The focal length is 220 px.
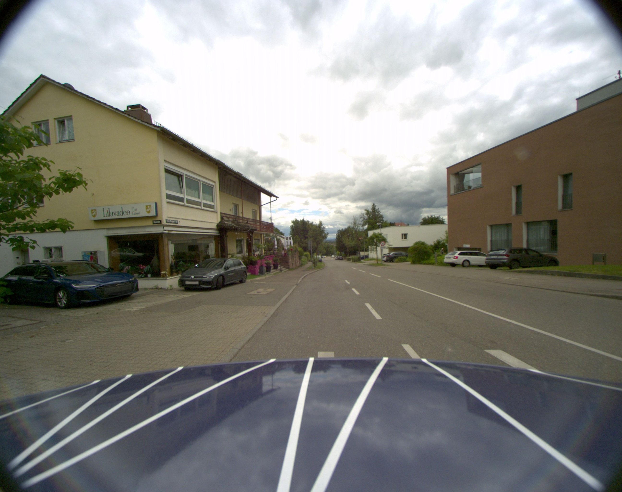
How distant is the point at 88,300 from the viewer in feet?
21.8

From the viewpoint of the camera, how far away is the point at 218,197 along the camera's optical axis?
14002mm

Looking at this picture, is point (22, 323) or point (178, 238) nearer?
point (22, 323)

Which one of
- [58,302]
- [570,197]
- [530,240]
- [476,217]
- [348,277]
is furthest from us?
[476,217]

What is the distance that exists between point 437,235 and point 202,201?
162ft

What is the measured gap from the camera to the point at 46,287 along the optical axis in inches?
267

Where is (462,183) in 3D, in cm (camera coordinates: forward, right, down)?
(2527, 1738, -751)

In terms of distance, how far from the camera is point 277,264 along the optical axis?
21.7 meters

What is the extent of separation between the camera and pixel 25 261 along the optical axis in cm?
1151

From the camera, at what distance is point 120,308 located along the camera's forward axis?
7152mm

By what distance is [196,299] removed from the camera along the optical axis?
8435mm

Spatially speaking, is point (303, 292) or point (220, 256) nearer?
point (303, 292)

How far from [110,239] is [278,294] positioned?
8384 millimetres

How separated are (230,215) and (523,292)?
59.4 feet

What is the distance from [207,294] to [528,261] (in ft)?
64.8

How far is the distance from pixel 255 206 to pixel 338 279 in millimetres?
13643

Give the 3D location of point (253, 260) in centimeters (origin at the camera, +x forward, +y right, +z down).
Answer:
(1724, -462, 95)

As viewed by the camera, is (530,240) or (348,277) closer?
(348,277)

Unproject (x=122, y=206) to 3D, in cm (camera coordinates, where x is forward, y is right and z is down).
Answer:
(990, -861, -187)

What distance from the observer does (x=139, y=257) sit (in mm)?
13825

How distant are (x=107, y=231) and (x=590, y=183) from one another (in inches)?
1124

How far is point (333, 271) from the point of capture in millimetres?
20180

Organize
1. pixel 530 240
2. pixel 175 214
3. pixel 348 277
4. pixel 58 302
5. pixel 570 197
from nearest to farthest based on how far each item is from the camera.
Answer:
pixel 58 302, pixel 175 214, pixel 348 277, pixel 570 197, pixel 530 240
